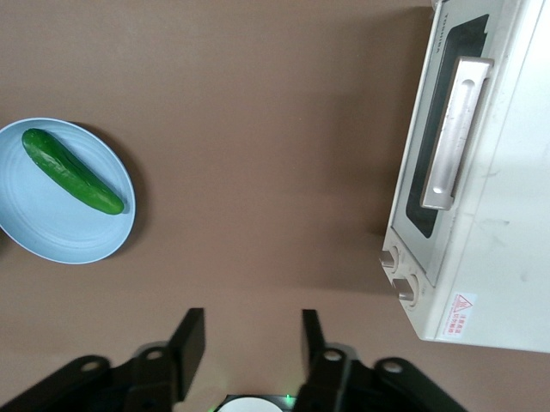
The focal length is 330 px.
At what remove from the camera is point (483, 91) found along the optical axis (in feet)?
0.913

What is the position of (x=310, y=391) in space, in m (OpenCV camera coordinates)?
(0.008, 0.046, 0.082)

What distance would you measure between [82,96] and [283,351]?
0.536 m

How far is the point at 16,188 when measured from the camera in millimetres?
510

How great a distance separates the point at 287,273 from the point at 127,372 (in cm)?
47.1

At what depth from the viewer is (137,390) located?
0.272 feet

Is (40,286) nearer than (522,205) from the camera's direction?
No

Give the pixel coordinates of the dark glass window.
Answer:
(424, 165)

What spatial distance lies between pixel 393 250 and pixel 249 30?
0.358 meters

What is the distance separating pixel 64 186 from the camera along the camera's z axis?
468 mm

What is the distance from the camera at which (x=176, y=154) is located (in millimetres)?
495

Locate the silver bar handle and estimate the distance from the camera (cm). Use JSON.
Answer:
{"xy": [455, 131], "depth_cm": 29.1}

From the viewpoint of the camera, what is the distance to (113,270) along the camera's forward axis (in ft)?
1.845

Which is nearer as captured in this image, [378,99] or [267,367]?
[378,99]

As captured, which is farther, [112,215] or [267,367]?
[267,367]

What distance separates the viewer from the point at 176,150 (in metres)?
0.493

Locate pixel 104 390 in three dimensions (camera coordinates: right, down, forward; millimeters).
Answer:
(-52, 55, 98)

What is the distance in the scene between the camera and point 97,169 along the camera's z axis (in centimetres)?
49.5

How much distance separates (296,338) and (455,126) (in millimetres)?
462
